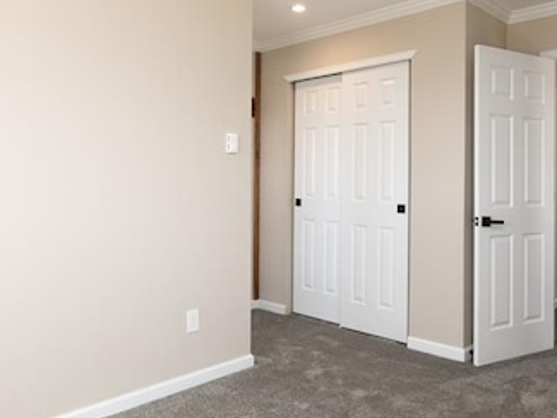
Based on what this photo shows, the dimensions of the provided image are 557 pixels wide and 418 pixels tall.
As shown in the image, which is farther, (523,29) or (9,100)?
(523,29)

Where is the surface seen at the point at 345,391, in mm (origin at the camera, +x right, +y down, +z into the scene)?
(378, 1031, 2892)

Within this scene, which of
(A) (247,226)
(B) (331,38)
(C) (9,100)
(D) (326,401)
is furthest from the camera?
(B) (331,38)

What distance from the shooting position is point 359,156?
410cm

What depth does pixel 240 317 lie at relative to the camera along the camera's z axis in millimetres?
3249

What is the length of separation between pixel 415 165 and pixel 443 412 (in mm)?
1733

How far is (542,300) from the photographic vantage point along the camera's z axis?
366cm

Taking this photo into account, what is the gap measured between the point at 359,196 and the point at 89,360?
2376 millimetres

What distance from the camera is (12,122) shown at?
2265 millimetres

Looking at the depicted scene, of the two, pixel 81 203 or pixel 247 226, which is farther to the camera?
pixel 247 226

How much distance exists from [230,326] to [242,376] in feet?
1.00

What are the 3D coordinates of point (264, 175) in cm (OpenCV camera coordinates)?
(-13, -31, 483)

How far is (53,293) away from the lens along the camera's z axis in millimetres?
2405

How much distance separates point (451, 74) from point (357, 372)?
6.73 ft

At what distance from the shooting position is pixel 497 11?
370 centimetres

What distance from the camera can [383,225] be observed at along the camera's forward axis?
12.9 feet

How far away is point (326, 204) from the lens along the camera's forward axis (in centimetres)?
436

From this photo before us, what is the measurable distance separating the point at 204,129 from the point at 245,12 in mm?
838

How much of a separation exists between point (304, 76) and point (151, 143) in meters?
2.02

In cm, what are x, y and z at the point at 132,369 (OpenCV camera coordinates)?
(-76, 84, 270)

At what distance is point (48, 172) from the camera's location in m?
2.38

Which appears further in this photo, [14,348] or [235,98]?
[235,98]

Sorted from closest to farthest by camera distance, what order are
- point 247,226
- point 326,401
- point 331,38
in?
point 326,401
point 247,226
point 331,38
